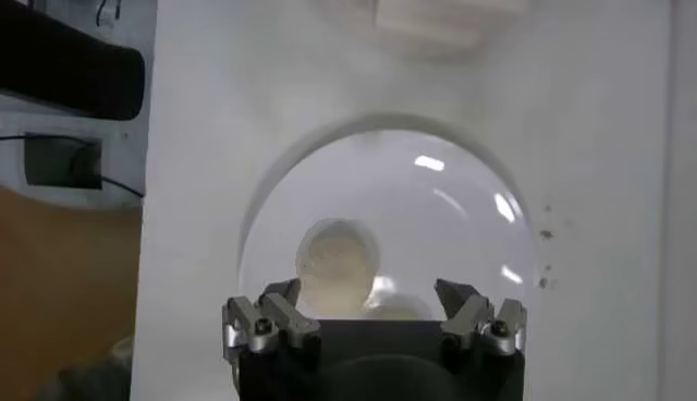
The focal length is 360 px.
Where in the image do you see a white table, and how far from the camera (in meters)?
(610, 163), 0.434 meters

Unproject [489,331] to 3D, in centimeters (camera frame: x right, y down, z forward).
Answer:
(5.9, 5.4, 15.4)

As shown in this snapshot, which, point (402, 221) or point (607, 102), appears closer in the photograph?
point (402, 221)

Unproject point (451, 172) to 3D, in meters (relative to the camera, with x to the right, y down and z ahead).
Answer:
(0.105, -0.034, 0.384)

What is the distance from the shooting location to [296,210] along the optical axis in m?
0.366

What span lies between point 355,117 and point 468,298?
0.845 feet

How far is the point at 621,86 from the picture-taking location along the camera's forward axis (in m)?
0.437

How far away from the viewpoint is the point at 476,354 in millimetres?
147

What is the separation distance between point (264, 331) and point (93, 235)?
45.80 inches

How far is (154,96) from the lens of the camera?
1.201ft

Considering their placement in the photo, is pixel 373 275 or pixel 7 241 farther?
pixel 7 241

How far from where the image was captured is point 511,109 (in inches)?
16.41

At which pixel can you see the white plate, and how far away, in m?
[468, 219], 0.396 m

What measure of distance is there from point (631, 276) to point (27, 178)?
1183mm

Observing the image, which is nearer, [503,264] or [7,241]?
[503,264]

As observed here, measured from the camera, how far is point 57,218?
3.408ft

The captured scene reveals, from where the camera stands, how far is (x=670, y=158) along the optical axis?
43.9 cm

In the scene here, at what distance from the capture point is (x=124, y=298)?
1.075 meters
